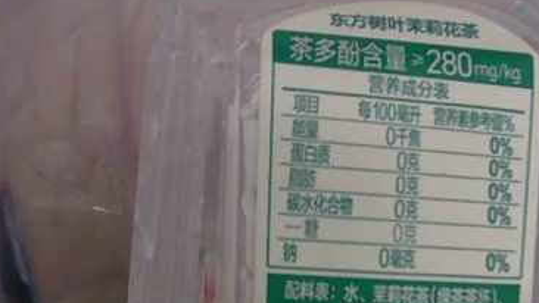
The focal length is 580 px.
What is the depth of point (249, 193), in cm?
6.2
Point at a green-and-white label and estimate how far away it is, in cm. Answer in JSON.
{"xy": [404, 105], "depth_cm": 6.4}
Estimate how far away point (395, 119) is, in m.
0.063
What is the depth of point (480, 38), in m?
0.066
